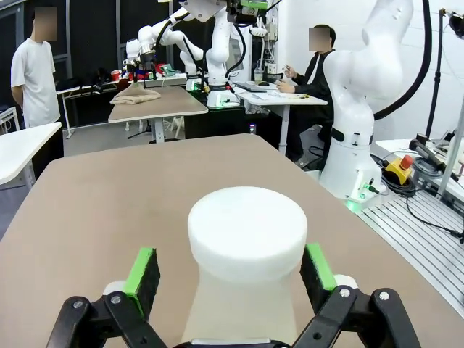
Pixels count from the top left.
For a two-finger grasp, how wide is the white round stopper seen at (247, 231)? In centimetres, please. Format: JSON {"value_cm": 4.7}
